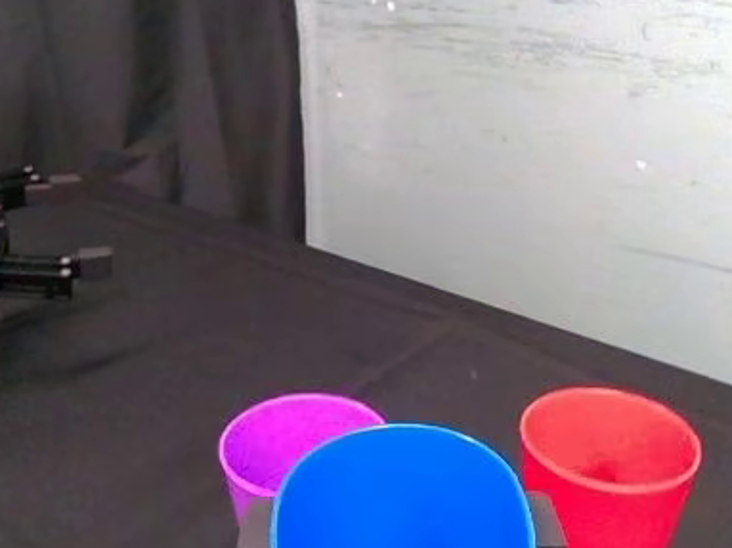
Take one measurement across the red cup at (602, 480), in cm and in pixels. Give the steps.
Physical size ≈ 5.8 cm
Edges: (522, 451), (682, 509)
Apparent size = √((682 − 522)² + (509 − 451)²) = 170 px
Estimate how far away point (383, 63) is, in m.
0.912
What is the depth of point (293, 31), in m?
0.948
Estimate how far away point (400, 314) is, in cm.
55.3
